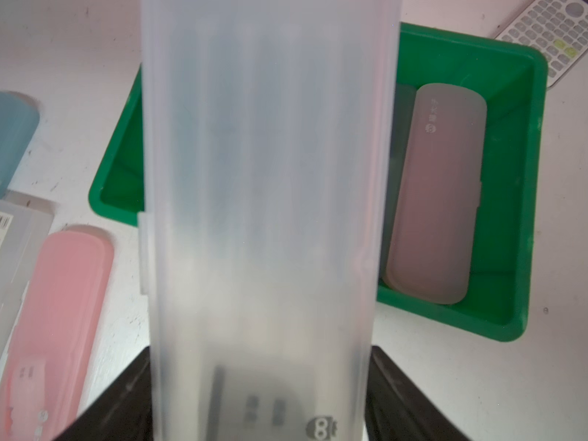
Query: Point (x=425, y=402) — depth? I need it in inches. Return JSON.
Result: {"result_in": 2.8}
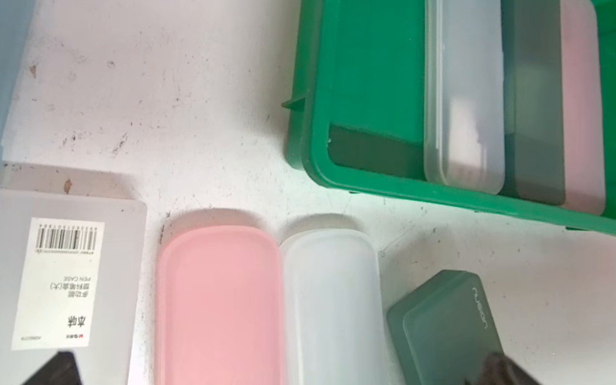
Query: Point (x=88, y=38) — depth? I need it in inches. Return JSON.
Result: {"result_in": 8.9}
